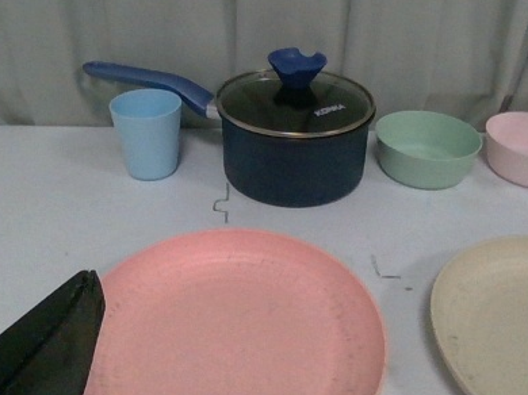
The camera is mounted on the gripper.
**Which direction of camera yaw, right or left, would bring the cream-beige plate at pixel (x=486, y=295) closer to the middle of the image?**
Right.

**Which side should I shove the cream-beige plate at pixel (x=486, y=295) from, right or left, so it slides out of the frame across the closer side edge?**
Left.

